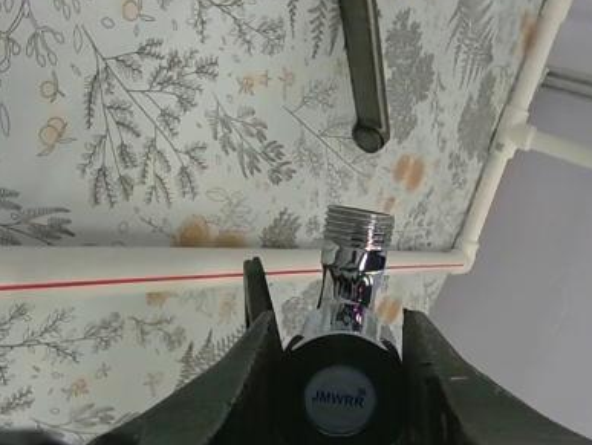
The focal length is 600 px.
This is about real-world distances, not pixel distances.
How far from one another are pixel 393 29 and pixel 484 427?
45.5 centimetres

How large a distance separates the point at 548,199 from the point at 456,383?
0.875 metres

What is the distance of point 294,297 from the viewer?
0.507m

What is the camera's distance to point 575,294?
829 mm

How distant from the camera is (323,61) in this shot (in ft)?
1.400

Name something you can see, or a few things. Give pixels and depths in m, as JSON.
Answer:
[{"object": "round blue cap", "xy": [340, 401], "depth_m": 0.123}, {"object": "silver faucet", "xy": [352, 285], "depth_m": 0.160}, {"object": "floral table", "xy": [35, 113], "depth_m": 0.270}, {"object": "dark grey faucet", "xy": [361, 22], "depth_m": 0.415}]

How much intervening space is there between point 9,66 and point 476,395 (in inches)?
9.24

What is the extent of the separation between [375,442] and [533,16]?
767 mm

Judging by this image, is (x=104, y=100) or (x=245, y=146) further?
(x=245, y=146)

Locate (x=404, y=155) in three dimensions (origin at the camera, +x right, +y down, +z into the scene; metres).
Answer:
(0.108, -0.066, 0.591)

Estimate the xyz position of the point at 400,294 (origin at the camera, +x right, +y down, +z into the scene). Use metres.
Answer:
(0.126, 0.087, 0.716)

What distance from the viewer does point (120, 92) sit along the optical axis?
30.1 centimetres

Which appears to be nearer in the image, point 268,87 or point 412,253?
point 268,87

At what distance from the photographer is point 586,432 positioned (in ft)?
2.507

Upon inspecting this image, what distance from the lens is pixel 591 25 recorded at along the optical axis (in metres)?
0.807

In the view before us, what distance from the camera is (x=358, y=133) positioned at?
487mm

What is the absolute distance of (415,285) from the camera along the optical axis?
0.747m

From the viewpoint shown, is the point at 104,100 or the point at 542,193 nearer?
the point at 104,100
